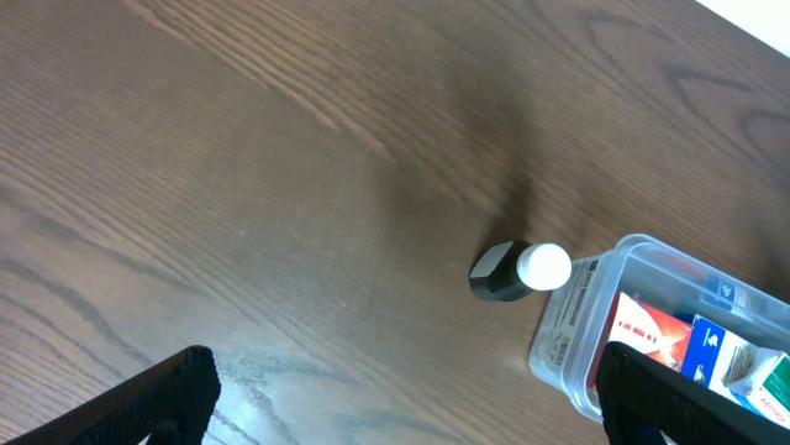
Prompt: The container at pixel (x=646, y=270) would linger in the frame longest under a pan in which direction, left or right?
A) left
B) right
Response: B) right

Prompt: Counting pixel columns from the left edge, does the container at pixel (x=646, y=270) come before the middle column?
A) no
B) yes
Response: A) no

